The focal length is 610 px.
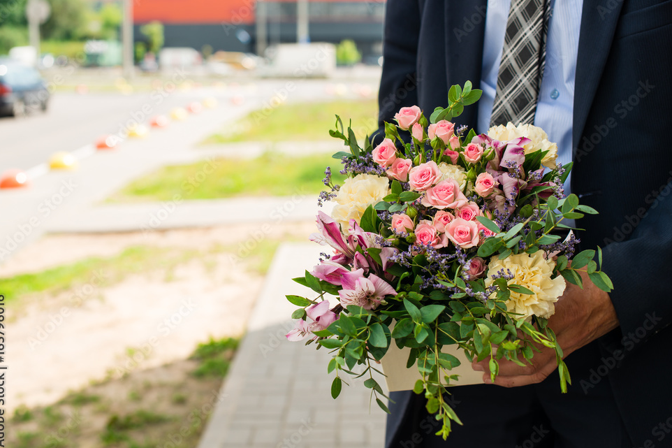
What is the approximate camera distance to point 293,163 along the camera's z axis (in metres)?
10.6

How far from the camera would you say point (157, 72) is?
45.1 meters

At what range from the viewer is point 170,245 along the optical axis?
668 cm

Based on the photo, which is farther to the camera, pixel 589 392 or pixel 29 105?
pixel 29 105

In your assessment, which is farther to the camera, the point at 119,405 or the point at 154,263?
the point at 154,263

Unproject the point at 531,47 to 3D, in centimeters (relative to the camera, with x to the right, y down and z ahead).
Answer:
(47, -43, 148)

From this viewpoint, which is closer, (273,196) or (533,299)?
(533,299)

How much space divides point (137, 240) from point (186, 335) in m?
2.49

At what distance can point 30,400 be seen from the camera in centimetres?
377

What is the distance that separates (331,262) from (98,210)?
24.2 ft

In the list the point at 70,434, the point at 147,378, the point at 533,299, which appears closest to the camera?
the point at 533,299

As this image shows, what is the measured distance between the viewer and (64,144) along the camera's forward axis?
43.6 feet

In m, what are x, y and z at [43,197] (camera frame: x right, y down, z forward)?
(-4.09, -0.37, 8.58)

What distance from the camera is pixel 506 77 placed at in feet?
5.04

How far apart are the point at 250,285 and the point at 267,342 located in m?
1.20

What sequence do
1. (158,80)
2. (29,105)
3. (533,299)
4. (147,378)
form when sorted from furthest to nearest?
(158,80)
(29,105)
(147,378)
(533,299)

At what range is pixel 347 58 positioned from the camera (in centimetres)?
5477

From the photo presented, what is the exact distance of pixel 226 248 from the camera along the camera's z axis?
6580mm

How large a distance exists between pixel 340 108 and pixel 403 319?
17.2 metres

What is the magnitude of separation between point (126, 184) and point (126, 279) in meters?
4.00

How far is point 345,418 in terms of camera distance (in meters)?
3.61

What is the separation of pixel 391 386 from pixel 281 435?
2.22m

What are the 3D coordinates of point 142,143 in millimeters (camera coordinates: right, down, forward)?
(-4196, -1738, 13280)
